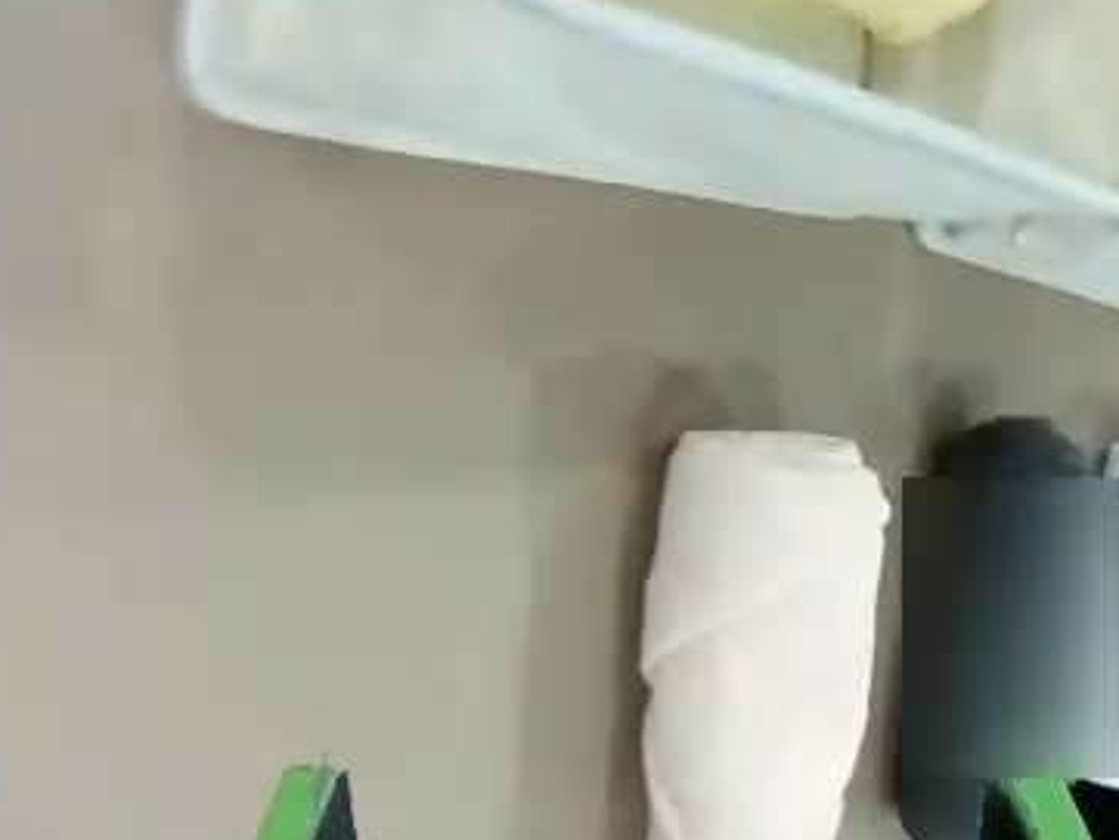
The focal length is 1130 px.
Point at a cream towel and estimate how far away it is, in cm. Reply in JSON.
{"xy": [767, 550], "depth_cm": 35.4}
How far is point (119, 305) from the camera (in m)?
0.262
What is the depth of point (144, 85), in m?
0.255
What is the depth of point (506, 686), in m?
0.366
